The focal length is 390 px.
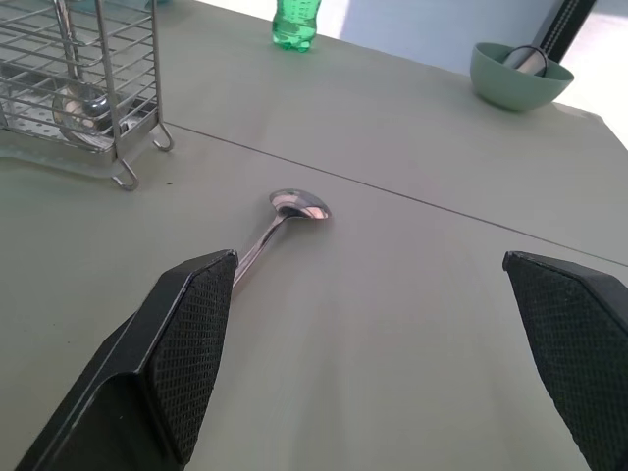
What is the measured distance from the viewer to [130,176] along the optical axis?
26.1 centimetres

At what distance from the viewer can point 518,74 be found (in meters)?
0.510

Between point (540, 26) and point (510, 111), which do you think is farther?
point (540, 26)

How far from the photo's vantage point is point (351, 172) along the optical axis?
33.0 cm

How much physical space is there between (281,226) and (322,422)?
0.127 m

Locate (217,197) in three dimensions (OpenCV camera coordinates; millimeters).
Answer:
(-64, -26, 265)

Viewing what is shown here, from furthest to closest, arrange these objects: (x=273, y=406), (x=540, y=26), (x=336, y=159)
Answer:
1. (x=540, y=26)
2. (x=336, y=159)
3. (x=273, y=406)

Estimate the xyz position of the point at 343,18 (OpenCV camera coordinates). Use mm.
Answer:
(70, -452, 796)

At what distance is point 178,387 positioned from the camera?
0.217 feet

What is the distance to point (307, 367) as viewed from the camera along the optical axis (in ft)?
0.602

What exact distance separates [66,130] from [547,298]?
264mm

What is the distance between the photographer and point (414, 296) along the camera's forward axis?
23.0 centimetres

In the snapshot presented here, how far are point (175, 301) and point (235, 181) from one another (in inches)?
8.82

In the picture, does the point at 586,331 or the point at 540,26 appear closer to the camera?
the point at 586,331

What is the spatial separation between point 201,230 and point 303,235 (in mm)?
64

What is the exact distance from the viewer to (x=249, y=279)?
0.215 m

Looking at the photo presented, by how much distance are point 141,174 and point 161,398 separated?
237mm

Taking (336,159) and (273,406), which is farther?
(336,159)

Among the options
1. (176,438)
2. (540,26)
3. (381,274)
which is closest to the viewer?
(176,438)

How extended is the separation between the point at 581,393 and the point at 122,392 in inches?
3.16

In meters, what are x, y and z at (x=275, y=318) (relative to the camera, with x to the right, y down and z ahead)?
(-0.018, 0.043, 0.200)

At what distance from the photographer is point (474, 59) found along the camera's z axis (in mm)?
545

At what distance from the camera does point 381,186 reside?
0.322 meters
